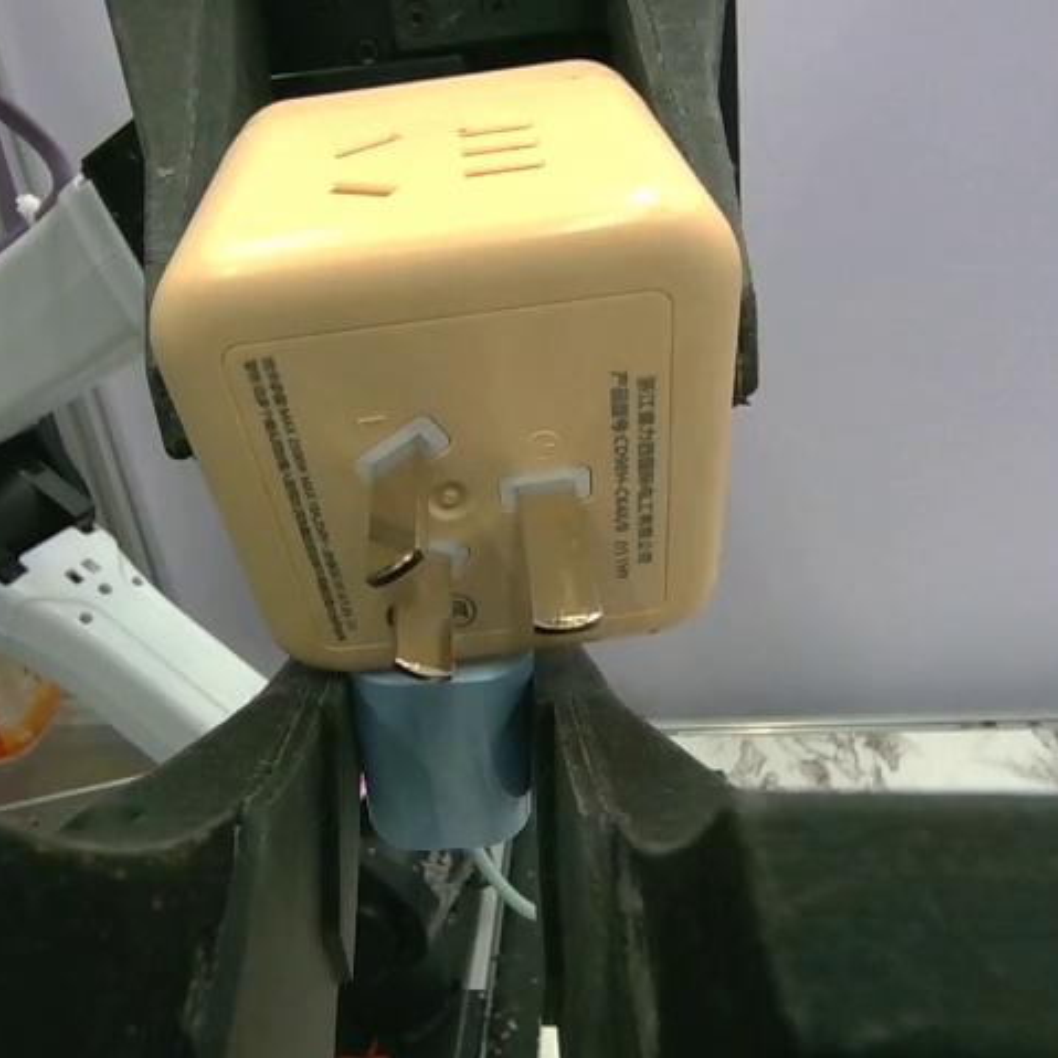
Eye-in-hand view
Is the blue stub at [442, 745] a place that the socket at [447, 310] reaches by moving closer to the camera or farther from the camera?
farther

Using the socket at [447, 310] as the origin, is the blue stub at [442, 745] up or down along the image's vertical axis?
down

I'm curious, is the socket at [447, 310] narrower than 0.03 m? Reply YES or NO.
NO

